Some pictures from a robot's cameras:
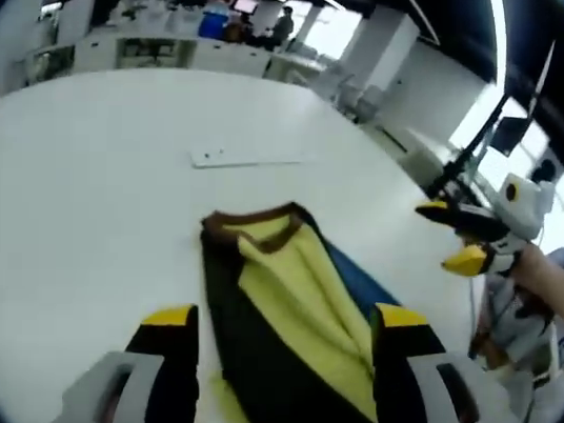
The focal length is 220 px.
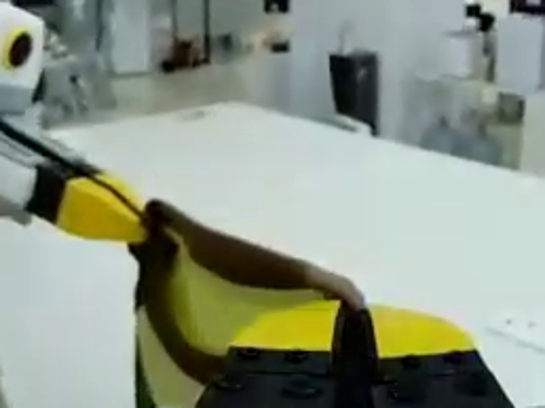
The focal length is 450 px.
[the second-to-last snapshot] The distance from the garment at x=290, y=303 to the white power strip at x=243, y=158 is 10.9 inches.
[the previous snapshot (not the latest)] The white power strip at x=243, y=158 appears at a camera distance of 15.9 inches.
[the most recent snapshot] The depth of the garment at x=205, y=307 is 7.5 inches.
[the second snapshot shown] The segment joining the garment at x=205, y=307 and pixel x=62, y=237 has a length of 30.9 inches.
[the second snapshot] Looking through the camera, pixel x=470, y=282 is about 25.8 inches away.
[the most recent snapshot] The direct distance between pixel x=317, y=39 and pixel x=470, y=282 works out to 116.1 inches.
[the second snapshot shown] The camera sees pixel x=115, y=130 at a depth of 67.0 inches.
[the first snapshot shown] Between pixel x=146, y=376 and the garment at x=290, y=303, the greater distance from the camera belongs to the garment at x=290, y=303.
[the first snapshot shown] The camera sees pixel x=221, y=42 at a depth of 62.6 inches.
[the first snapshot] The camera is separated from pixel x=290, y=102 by 30.2 inches.
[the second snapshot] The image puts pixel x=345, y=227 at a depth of 34.7 inches.
